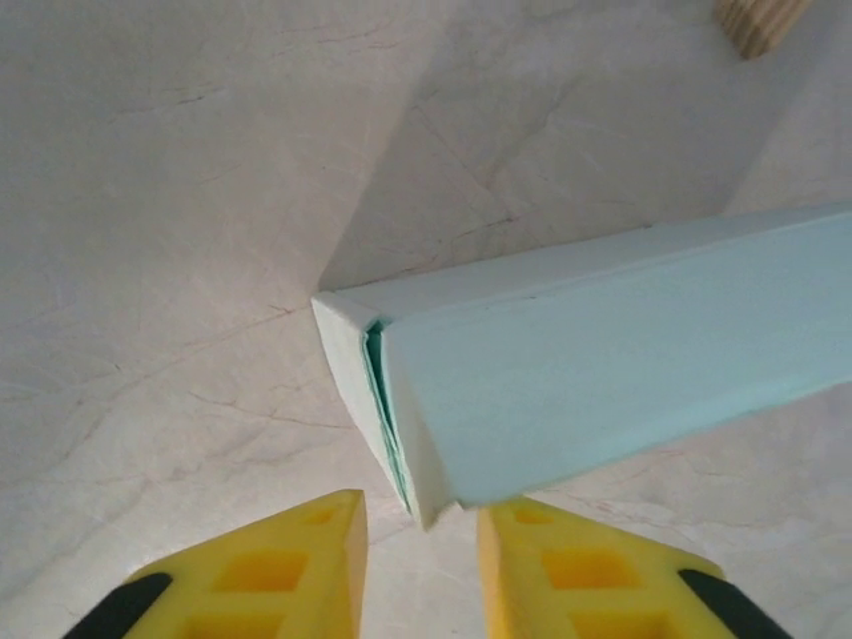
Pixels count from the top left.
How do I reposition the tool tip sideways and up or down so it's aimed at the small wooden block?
0.146m right, then 0.089m up.
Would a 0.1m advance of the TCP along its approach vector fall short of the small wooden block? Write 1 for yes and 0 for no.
1
